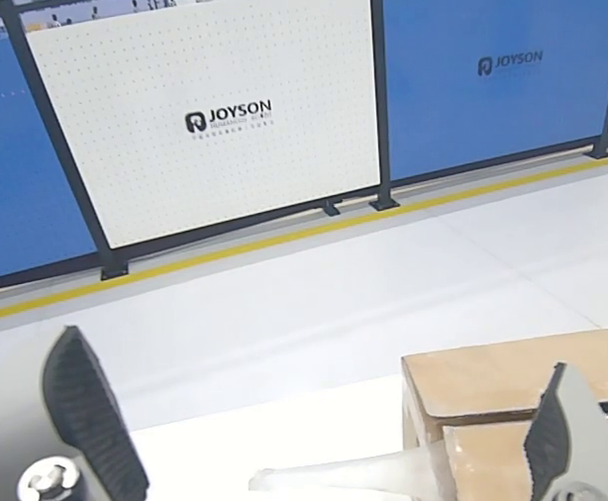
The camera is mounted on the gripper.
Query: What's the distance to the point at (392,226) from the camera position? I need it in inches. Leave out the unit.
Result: 98.1
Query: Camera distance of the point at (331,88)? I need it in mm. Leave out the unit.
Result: 2406
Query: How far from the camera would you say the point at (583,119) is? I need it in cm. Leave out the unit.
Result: 285.9
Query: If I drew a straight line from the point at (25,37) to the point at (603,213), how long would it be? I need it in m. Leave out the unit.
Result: 2.642
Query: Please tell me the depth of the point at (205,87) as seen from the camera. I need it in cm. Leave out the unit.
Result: 225.1
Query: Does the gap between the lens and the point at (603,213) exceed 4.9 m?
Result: no
